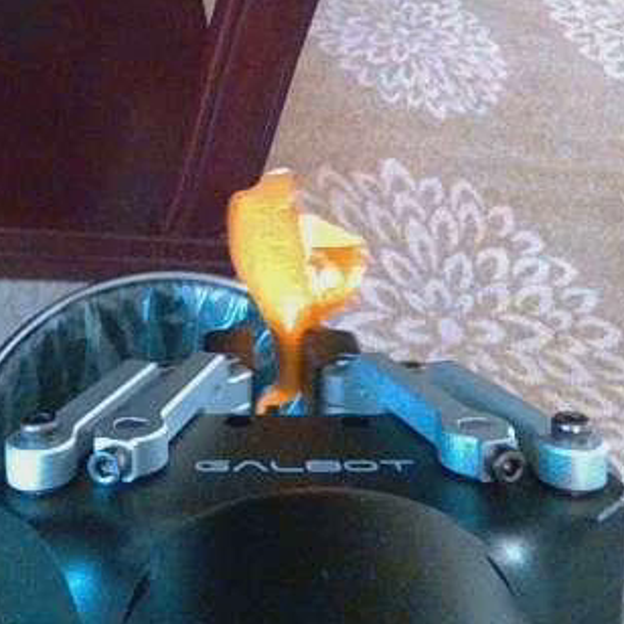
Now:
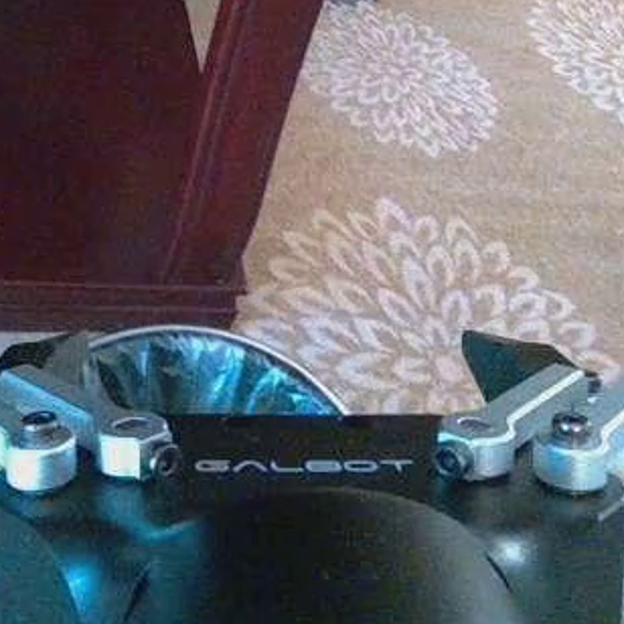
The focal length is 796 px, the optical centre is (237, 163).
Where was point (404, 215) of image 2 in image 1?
[409, 176]
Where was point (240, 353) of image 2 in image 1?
[243, 303]
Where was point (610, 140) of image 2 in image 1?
[619, 108]
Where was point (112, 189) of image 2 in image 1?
[115, 139]
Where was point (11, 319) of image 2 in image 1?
[11, 266]
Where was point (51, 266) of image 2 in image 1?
[53, 215]
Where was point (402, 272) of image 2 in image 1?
[405, 233]
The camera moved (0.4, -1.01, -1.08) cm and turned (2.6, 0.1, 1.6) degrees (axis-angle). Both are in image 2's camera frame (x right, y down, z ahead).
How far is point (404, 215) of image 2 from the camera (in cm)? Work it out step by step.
In image 1: (409, 176)
Lens distortion: small
Corrected for the turn = (409, 176) rotated by (-2.6, -0.1, -1.6) degrees = (409, 207)
Disparity in y = 207 − 215 = -8 px, too small to triangulate
Depth by eye ≈ 96.4 cm
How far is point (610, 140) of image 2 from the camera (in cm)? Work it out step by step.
In image 1: (619, 108)
Lens distortion: small
Corrected for the turn = (619, 108) rotated by (-2.6, -0.1, -1.6) degrees = (615, 134)
Disparity in y = 134 − 140 = -6 px, too small to triangulate
Depth by eye ≈ 121.6 cm
